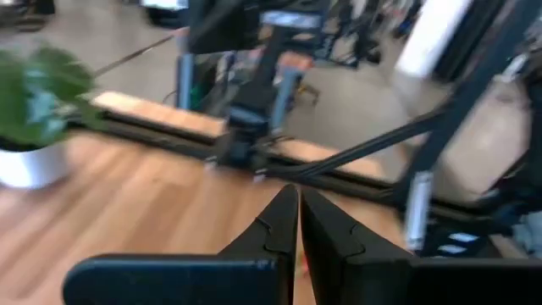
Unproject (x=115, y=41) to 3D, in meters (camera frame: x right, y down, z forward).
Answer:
(-2.001, -1.436, 3.456)

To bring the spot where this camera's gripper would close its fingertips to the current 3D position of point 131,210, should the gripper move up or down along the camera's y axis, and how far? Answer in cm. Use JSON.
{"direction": "down", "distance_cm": 7.4}

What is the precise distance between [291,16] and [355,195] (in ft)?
1.444

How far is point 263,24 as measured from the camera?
26.0cm

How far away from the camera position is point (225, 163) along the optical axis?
59.4 cm

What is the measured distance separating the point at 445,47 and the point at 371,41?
3.710m

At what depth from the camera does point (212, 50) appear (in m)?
0.230

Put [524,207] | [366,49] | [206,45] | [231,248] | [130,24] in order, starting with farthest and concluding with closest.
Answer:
[130,24], [366,49], [524,207], [206,45], [231,248]

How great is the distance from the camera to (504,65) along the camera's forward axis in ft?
1.426

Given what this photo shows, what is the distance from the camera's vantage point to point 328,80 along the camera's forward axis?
3.927m

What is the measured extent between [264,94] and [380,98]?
371.8 cm

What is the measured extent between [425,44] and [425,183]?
4.817 metres

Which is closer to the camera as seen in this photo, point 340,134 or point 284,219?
point 284,219

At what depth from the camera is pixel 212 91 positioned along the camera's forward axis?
2.393m

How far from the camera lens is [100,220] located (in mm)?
424

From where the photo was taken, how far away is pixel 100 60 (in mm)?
2913

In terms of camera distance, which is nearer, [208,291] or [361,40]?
[208,291]

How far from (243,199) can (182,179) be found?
128 millimetres

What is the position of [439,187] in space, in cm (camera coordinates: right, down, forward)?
(144.0, 28.5, 235.0)

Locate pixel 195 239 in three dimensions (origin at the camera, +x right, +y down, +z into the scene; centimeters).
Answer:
(-12.4, 13.5, 43.6)

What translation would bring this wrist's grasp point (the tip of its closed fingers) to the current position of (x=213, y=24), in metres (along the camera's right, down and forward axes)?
(-0.059, -0.128, 0.117)

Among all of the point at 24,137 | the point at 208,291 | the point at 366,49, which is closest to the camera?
the point at 208,291

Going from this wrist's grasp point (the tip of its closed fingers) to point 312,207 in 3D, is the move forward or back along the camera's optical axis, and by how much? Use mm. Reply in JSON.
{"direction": "back", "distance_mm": 25}

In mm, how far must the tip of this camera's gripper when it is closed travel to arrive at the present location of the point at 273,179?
493

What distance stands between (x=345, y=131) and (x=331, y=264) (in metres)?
2.829

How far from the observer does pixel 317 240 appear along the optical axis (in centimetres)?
8.0

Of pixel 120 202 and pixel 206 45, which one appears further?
pixel 120 202
